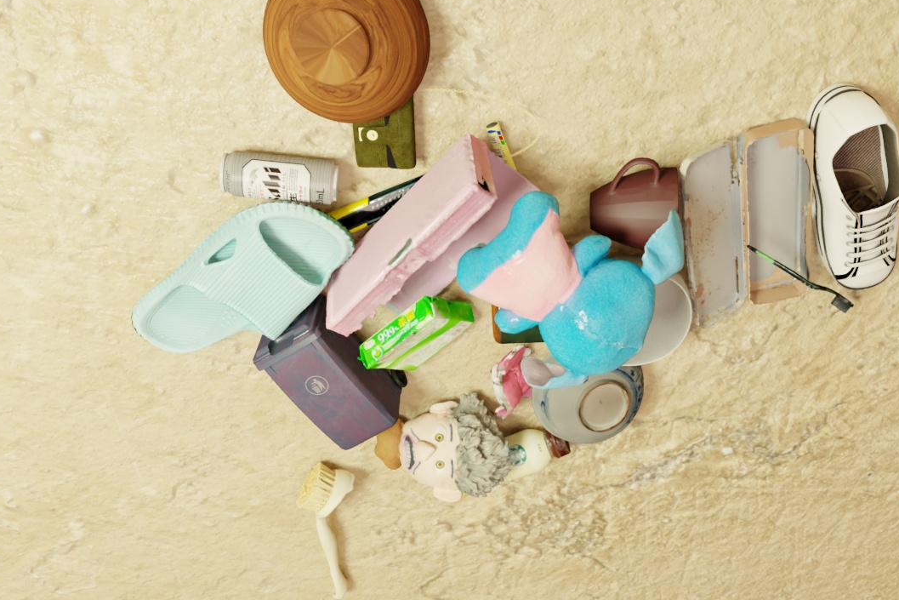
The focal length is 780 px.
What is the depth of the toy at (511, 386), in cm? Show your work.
Edge pixels: (526, 345), (501, 418)
True size parallel to the image plane ~ 9.3 cm
Size in pixels = sqrt((526 - 501)**2 + (418 - 345)**2) = 77 px
Distance from the camera = focal length * true size / size in pixels = 780 * 9.3 / 77 = 94.2 cm
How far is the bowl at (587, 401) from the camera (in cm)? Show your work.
Edge pixels: (536, 416), (643, 389)
True size parallel to the image plane ~ 13.3 cm
Size in pixels = sqrt((643 - 536)**2 + (416 - 389)**2) = 110 px
Distance from the camera = focal length * true size / size in pixels = 780 * 13.3 / 110 = 94.3 cm
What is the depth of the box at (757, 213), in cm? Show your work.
Edge pixels: (756, 125), (756, 303)
True size parallel to the image plane ~ 19.4 cm
Size in pixels = 303 - 125 = 178 px
Distance from the camera = focal length * true size / size in pixels = 780 * 19.4 / 178 = 85.0 cm
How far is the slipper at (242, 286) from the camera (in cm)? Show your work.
Edge pixels: (172, 352), (323, 212)
True size parallel to the image plane ~ 21.0 cm
Size in pixels = sqrt((323 - 172)**2 + (352 - 212)**2) = 206 px
Distance from the camera = focal length * true size / size in pixels = 780 * 21.0 / 206 = 79.5 cm
